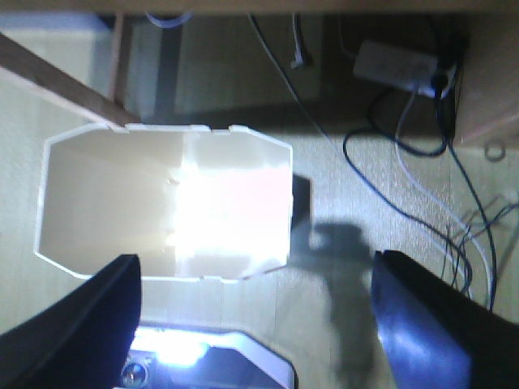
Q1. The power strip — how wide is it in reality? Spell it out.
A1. Ninety-four millimetres.

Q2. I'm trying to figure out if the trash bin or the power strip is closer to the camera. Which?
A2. The trash bin.

